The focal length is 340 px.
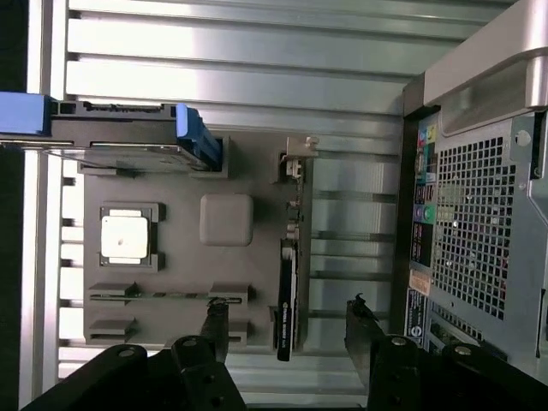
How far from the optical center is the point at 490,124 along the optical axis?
0.214 m

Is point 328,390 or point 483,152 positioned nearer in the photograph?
point 483,152

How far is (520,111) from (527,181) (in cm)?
4.0

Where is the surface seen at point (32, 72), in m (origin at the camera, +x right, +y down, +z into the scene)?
(-0.232, -0.132, 0.321)

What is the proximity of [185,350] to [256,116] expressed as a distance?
0.873ft

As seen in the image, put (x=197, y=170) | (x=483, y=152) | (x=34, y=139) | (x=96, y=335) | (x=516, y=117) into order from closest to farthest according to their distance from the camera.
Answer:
(x=34, y=139), (x=516, y=117), (x=483, y=152), (x=197, y=170), (x=96, y=335)

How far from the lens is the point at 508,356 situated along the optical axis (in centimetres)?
19.0

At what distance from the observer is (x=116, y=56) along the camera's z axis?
1.062 ft

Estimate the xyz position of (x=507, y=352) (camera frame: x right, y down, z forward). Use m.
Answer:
(0.134, 0.082, 0.191)

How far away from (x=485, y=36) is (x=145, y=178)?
0.936 ft

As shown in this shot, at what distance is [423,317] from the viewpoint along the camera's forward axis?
322mm

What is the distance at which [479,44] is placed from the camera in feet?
0.681

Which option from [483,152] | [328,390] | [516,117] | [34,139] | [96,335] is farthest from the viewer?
[328,390]

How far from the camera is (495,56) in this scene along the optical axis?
192 millimetres

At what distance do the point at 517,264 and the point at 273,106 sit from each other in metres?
0.236

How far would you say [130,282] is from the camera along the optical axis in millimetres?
322

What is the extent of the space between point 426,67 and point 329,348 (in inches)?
11.66

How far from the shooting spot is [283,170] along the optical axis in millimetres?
296

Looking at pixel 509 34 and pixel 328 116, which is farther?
pixel 328 116

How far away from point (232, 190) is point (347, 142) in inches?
4.80

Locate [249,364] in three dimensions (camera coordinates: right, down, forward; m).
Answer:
(-0.024, 0.156, 0.337)

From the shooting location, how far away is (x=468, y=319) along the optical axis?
22.6cm

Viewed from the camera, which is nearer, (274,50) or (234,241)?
(234,241)
